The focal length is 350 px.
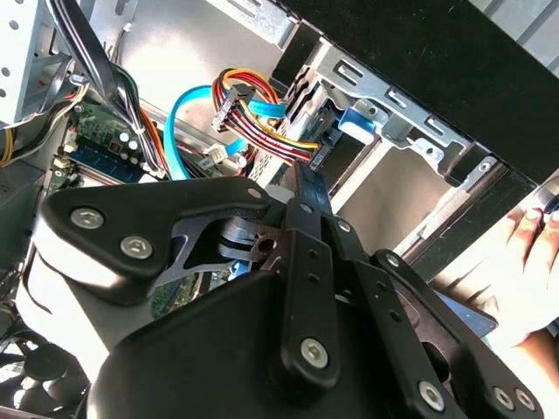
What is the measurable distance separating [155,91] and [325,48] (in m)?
0.219

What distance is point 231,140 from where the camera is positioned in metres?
0.328

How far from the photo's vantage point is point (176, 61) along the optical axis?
292mm

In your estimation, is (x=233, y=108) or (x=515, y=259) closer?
(x=233, y=108)

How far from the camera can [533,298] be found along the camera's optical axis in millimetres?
383

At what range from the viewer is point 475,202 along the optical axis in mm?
162

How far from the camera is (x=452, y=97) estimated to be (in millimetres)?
135

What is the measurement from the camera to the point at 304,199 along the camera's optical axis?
0.417 feet

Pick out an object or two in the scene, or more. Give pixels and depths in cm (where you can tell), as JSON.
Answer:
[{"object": "light blue cable", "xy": [169, 133]}, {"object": "blue handle", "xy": [355, 122], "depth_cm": 15.5}]

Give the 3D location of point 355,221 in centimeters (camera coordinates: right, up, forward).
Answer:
(6.4, -1.1, 28.6)

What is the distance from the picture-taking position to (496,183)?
15.7 cm

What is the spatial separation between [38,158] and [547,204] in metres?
0.509

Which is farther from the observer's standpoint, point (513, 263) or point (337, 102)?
point (513, 263)

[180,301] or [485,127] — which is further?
[180,301]

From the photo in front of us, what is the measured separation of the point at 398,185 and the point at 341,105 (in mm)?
113

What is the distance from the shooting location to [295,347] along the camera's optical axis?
62 mm

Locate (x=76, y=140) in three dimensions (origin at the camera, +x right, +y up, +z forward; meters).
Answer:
(-0.179, 0.060, 0.304)

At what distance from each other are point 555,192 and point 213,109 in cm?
35.1
